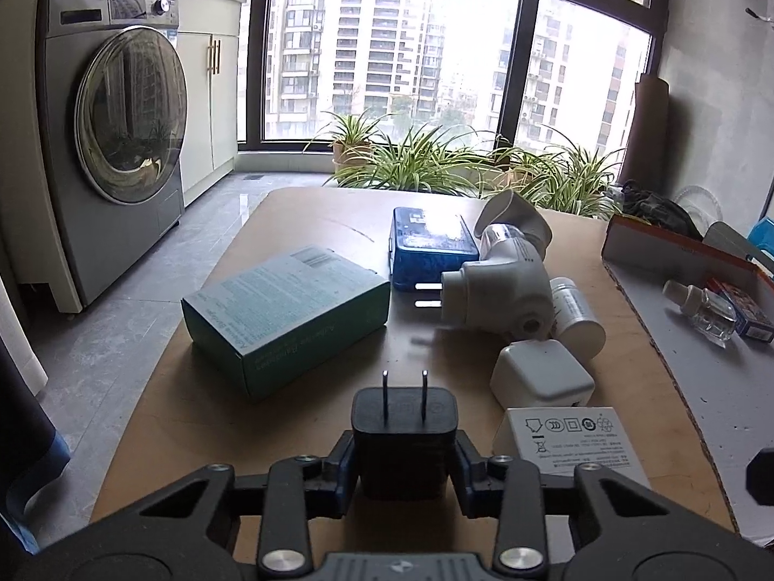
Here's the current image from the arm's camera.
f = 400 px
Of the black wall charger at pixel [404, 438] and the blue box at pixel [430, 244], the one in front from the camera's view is the black wall charger.
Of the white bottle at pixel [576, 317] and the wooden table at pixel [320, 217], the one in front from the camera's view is the white bottle.
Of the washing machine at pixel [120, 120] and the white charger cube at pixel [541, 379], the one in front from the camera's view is the white charger cube.
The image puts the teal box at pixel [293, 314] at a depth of 0.193 m.
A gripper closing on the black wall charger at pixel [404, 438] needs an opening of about 0.032 m.
